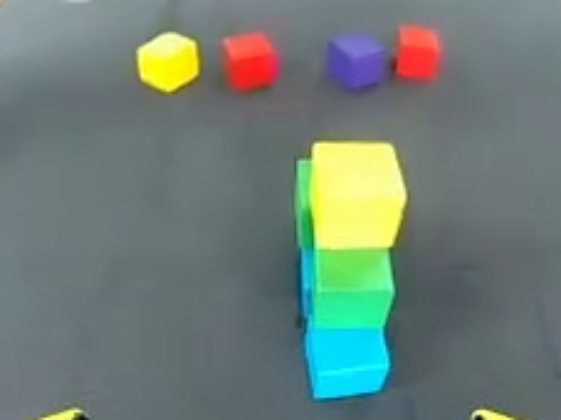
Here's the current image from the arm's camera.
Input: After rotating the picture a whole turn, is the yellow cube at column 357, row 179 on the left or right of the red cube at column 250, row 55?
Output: right
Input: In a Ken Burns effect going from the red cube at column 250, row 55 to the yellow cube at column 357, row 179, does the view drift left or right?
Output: right
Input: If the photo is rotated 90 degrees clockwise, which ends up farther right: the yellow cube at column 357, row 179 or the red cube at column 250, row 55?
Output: the red cube
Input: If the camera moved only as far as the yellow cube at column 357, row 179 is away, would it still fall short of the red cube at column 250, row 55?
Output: yes
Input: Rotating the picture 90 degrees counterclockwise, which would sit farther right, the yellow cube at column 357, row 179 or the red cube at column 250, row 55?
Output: the yellow cube
